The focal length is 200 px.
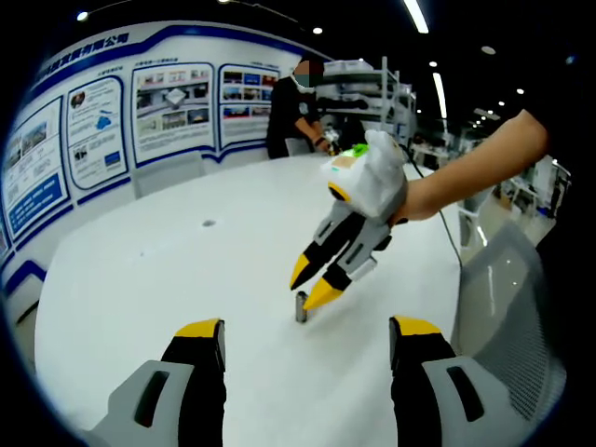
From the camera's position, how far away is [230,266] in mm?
358

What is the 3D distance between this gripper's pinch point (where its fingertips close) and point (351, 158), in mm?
137

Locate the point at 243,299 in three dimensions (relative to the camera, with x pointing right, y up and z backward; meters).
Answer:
(-0.096, -0.114, -0.291)

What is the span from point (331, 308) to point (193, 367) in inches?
9.82

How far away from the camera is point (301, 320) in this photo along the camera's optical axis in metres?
0.254

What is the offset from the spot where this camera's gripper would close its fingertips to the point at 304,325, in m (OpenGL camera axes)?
(-0.002, -0.078, -0.138)

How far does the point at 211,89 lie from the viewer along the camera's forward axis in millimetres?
1649

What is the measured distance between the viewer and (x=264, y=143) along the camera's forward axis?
2.541 m

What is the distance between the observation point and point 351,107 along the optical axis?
2103mm

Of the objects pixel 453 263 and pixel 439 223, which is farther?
pixel 439 223

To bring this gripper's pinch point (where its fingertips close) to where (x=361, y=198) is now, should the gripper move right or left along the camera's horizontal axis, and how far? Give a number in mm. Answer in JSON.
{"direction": "right", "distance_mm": 48}

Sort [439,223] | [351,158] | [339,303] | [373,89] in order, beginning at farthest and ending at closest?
1. [373,89]
2. [439,223]
3. [339,303]
4. [351,158]

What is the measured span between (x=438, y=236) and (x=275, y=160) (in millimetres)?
1125

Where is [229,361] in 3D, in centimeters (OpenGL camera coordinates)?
(-9.3, -16.9, -19.5)

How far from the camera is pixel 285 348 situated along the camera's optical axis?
22.1 cm

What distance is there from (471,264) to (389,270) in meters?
0.206

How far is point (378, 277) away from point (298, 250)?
6.67 inches

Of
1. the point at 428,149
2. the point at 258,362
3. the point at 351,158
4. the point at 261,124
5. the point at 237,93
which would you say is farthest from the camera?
the point at 428,149

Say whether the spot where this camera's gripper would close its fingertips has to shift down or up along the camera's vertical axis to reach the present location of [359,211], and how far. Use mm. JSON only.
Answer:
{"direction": "up", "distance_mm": 76}

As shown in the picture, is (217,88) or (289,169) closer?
(289,169)

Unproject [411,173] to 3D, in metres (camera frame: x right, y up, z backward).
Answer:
(0.698, 0.355, -1.111)

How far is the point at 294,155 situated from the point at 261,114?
1.344m

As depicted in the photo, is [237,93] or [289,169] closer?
[289,169]

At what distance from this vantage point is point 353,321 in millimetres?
258

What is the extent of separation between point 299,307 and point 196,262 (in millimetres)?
250

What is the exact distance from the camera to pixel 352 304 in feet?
0.939

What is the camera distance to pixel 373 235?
193 mm
